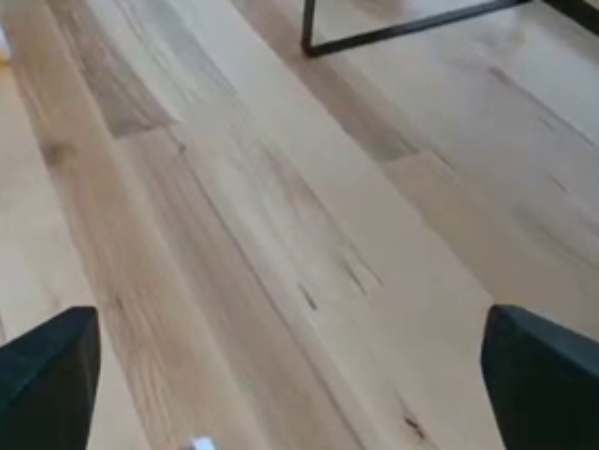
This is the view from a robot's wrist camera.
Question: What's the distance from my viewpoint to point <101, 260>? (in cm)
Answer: It's 34.2 centimetres away.

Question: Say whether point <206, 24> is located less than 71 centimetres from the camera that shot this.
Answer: yes

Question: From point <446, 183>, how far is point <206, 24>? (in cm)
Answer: It comes to 22.8 centimetres.

